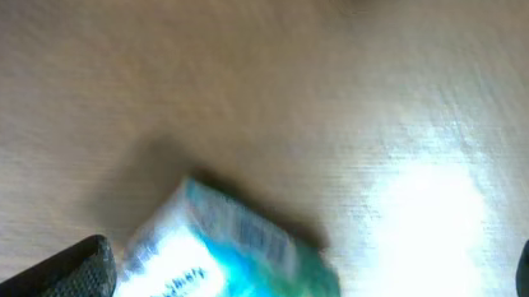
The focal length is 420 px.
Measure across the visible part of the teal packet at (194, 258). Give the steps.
Physical size ~ 7.3 cm
Opposite edges: (124, 258), (320, 258)
Size in the image = 320 - 124 = 196 px
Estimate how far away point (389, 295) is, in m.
0.187
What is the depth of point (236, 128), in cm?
14.5
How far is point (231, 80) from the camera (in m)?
0.137
